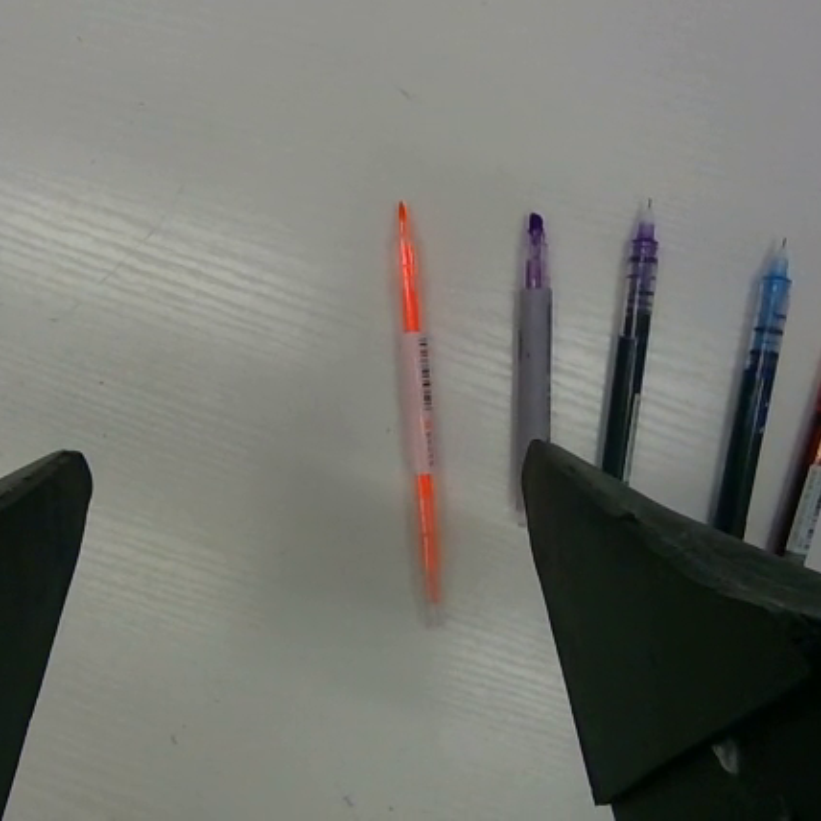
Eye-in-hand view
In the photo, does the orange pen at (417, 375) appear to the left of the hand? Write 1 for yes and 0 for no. 0
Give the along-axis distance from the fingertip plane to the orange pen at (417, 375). 3 in
